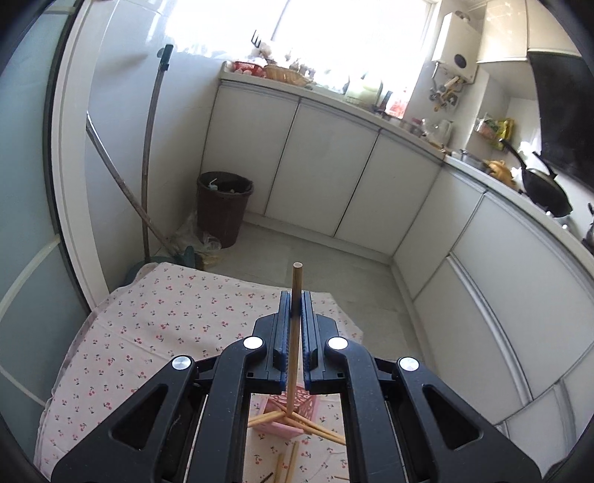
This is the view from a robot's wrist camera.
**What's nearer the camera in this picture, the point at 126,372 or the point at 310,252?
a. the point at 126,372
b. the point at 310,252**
a. the point at 126,372

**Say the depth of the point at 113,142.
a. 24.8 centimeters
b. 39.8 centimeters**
b. 39.8 centimeters

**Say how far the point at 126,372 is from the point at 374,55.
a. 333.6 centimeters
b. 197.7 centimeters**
b. 197.7 centimeters

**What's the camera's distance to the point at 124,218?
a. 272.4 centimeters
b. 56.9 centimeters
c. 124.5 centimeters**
b. 56.9 centimeters

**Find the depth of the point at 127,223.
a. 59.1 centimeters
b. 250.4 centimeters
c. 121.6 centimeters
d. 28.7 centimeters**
a. 59.1 centimeters

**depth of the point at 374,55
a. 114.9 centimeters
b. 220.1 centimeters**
a. 114.9 centimeters

